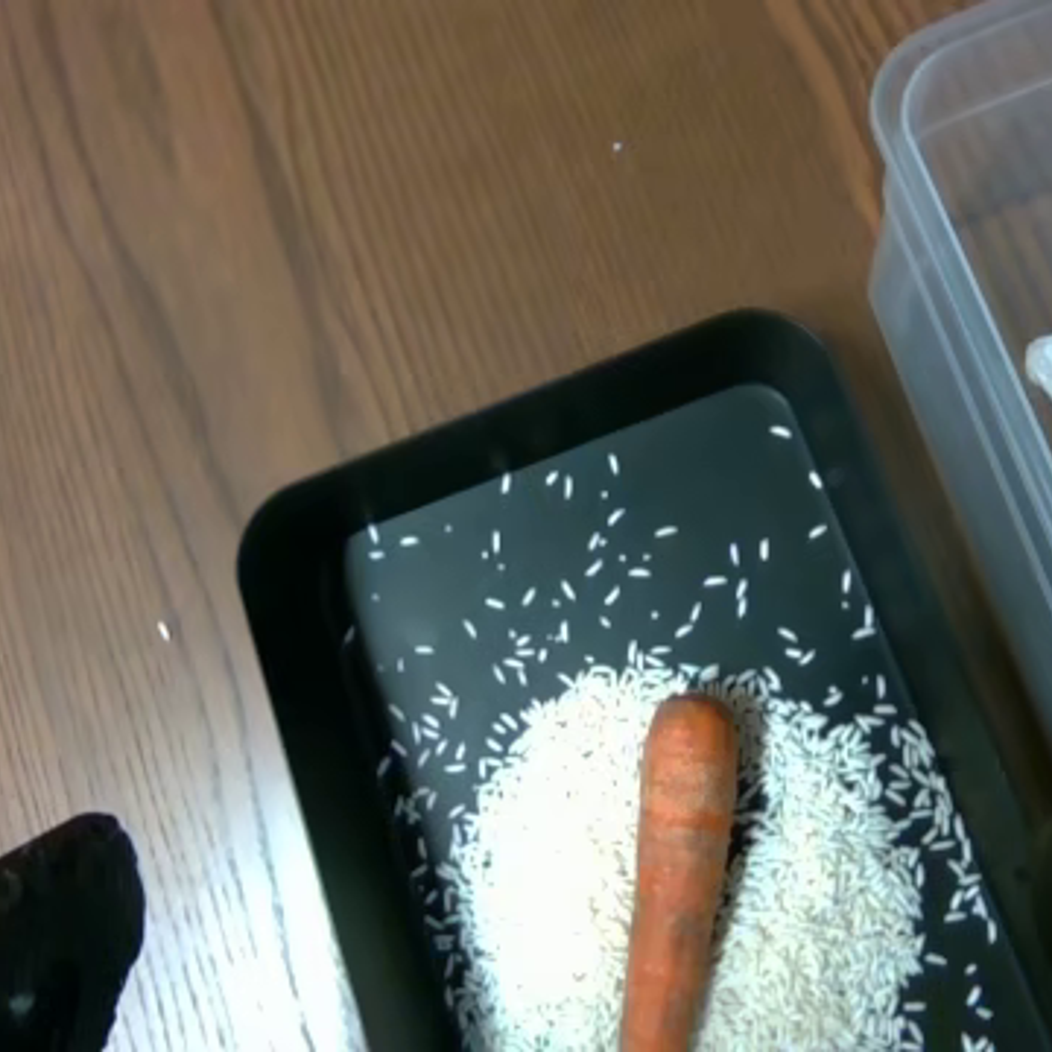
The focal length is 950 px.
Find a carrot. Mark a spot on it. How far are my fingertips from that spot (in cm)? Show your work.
Where the fingertips would meet: pixel (567, 863), depth ≈ 9.5 cm
Carrot: pixel (691, 761), depth ≈ 26.6 cm
Ahead = object depth - fingertip depth = 26.6 - 9.5 = 17.1 cm
Right of the fingertips ≈ 3.3 cm
Down from the fingertips ≈ 3.2 cm
Distance = sqrt(ahead^2 + right^2 + down^2) = sqrt(17.1^2 + 3.3^2 + 3.2^2) = 17.7 cm
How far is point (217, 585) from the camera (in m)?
0.33
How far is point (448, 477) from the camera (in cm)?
31.0
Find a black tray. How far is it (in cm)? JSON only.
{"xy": [676, 407], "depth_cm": 31.0}
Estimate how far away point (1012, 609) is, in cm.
27.6
